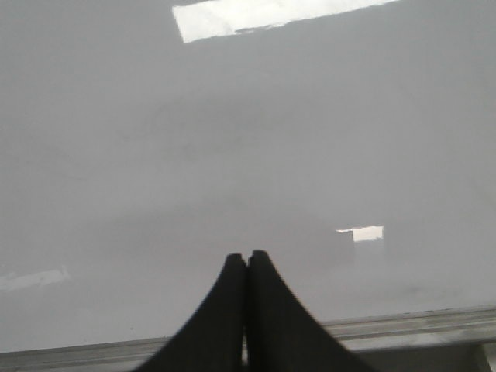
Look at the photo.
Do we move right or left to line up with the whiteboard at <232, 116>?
left
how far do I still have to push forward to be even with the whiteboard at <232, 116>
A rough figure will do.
14 centimeters
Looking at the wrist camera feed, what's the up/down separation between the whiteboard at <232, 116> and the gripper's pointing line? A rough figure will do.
up: 2 centimeters
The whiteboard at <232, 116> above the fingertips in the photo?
yes
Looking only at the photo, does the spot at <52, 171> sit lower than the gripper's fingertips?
no
